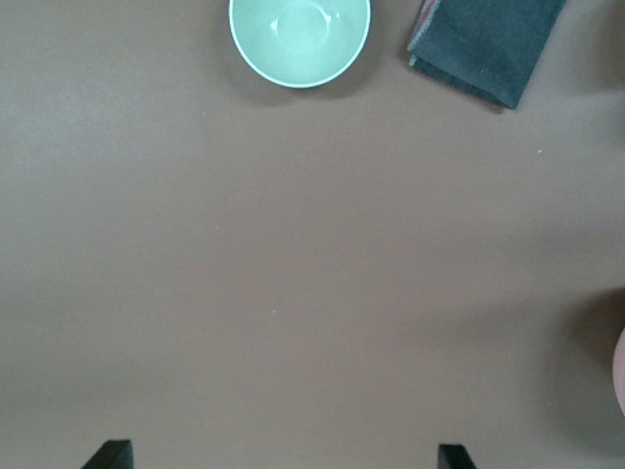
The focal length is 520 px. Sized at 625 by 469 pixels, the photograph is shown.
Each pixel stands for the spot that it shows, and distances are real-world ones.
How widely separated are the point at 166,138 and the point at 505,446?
1.610 feet

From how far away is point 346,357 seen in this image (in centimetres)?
54.7

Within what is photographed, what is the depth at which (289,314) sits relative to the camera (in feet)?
1.776

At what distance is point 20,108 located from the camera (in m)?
0.516

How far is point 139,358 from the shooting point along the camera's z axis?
1.820ft

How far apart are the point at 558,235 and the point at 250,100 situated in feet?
1.104

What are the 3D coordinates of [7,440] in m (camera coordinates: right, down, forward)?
(-0.347, 0.234, 0.576)

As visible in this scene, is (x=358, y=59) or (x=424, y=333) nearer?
(x=358, y=59)

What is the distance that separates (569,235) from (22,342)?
1.932 ft

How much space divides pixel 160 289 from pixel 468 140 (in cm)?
34.6

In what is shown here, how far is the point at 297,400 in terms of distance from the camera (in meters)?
0.557

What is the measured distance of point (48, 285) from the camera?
54.5cm

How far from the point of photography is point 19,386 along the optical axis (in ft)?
1.854

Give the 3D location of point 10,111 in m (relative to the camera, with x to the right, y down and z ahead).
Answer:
(-0.296, -0.120, 0.517)

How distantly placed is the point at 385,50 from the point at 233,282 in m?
0.273

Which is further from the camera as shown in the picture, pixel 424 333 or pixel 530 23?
pixel 424 333

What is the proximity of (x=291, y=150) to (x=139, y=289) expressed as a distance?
215 mm

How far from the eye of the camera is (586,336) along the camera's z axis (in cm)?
53.5

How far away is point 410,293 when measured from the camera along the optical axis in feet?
1.751

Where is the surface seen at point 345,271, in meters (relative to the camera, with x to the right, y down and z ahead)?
(0.034, 0.039, 0.532)

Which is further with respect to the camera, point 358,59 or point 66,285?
point 66,285

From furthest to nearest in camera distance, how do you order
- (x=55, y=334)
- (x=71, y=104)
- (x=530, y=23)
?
(x=55, y=334) > (x=71, y=104) > (x=530, y=23)

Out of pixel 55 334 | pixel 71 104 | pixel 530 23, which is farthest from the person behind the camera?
pixel 55 334
